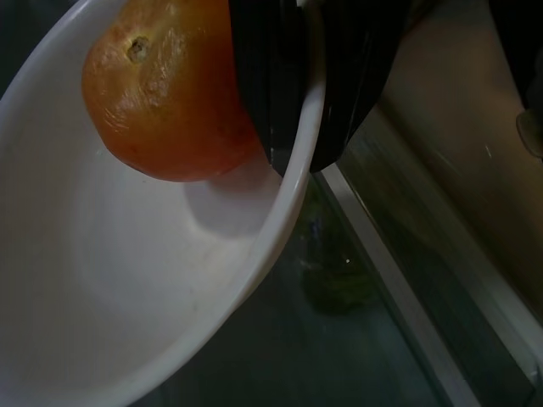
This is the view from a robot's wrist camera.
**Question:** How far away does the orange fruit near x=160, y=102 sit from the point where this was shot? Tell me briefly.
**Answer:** Close to 9.7cm.

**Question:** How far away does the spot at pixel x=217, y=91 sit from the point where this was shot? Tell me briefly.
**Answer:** Close to 9.5cm.

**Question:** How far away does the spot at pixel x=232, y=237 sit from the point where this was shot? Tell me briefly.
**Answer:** Close to 13.6cm.

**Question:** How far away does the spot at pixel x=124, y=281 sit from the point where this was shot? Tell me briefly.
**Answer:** Close to 14.7cm.

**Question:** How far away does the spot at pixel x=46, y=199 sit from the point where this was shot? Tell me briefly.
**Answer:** Close to 16.9cm.

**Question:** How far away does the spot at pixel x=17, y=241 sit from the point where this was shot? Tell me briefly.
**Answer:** Close to 15.8cm.

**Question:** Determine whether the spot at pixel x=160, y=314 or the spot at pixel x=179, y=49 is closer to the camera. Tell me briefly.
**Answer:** The spot at pixel x=179, y=49, it seems.

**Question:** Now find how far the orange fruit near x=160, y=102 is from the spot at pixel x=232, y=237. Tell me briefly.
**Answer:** Close to 6.0cm.

